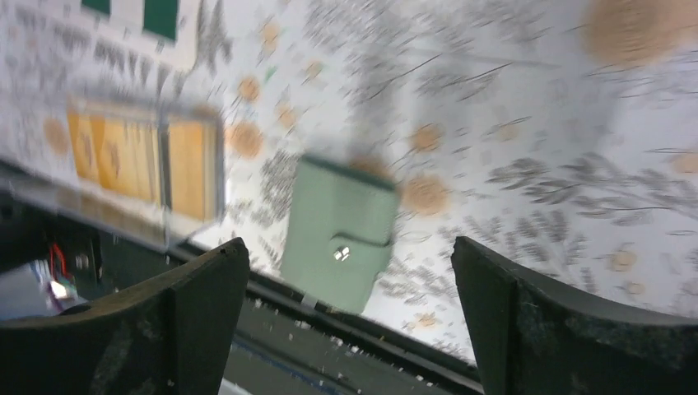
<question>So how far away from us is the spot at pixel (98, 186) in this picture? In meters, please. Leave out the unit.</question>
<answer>0.358</answer>
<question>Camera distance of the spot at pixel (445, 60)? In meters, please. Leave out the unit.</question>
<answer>0.211</answer>
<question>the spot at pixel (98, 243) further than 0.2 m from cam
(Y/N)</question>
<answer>Y</answer>
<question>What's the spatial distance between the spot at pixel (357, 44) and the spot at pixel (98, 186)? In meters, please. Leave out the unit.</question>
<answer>0.304</answer>
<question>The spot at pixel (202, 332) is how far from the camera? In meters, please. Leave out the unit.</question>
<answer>0.104</answer>
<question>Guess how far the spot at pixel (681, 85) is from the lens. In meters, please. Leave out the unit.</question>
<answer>0.173</answer>
